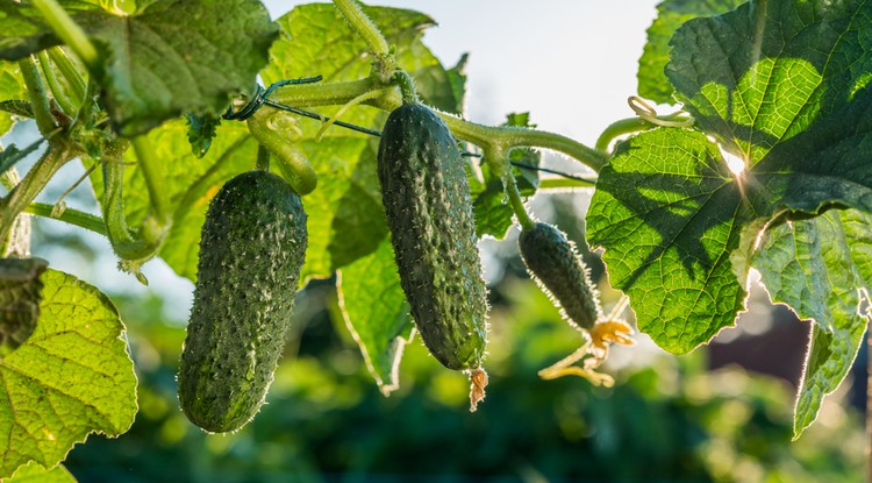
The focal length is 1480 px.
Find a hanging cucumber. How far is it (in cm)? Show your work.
Position in the image: (434, 234)
Endpoints: (408, 104), (473, 381)
Size in the image = √((473 - 408)² + (381 - 104)²) = 285 px
True size ≈ 10.1 cm
Depth = focal length × true size / size in the image = 1480 × 10.1 / 285 = 52.4 cm
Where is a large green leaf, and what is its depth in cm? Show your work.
Position in the image: (671, 234)
Endpoints: (655, 129), (692, 348)
Size in the image = √((692 - 655)² + (348 - 129)²) = 222 px
True size ≈ 8.8 cm
Depth = focal length × true size / size in the image = 1480 × 8.8 / 222 = 58.7 cm
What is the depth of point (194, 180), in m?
0.73
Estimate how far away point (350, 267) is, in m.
0.76
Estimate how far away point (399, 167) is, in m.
0.53
